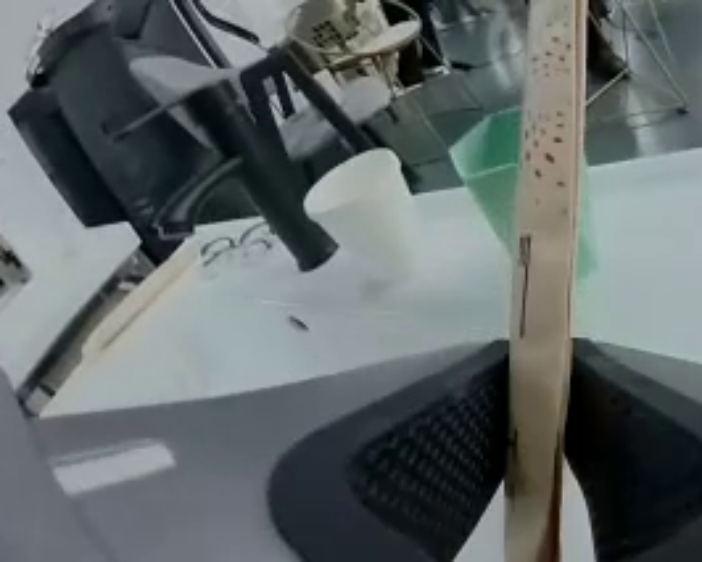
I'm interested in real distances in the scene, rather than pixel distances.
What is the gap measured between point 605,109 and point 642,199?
3.795 feet

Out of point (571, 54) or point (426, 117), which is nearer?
point (571, 54)

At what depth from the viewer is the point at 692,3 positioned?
3.674ft

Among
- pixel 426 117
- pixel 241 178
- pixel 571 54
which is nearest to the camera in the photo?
pixel 571 54

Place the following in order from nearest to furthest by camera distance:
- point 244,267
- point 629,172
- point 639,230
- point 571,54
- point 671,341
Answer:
point 571,54 → point 671,341 → point 639,230 → point 629,172 → point 244,267

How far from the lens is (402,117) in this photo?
202.0 cm

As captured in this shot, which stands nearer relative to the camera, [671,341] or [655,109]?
[671,341]

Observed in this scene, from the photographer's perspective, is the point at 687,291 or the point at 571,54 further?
the point at 687,291

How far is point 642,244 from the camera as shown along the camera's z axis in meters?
0.186

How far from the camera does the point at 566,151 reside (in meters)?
0.081

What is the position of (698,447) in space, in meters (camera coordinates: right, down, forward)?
(0.058, 0.037, 0.057)

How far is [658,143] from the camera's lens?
79.7cm

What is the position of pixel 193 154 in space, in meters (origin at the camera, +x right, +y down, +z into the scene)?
(-0.123, -0.087, 0.314)

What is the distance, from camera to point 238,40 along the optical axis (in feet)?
4.443

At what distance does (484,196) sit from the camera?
0.173 meters

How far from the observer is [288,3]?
276.7 cm

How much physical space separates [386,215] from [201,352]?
246mm

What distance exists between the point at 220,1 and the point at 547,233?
1630mm

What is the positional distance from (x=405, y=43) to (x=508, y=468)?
152.9 centimetres

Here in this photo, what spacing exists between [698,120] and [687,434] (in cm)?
119.0

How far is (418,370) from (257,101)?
0.818m

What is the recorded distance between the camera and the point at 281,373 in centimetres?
32.7

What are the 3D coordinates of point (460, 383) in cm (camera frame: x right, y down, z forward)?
(2.2, 2.3, 8.9)
